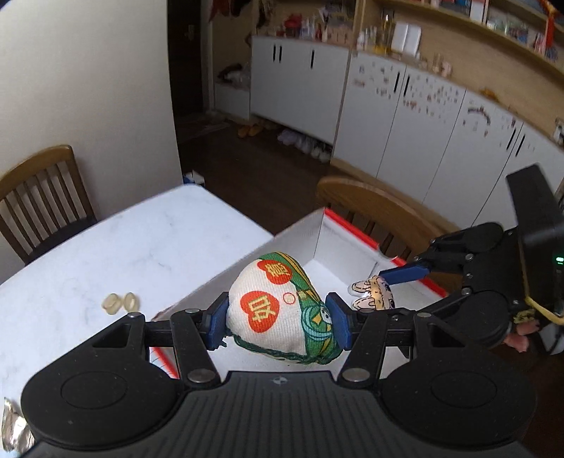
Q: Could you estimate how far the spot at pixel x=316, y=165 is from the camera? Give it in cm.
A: 214.7
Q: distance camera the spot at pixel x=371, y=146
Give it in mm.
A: 1765
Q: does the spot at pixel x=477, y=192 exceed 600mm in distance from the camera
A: Yes
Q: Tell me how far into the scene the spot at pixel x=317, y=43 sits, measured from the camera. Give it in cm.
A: 157.9
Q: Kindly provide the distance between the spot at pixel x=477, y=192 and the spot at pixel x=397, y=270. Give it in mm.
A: 1621
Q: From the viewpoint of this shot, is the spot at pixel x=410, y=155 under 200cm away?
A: Yes
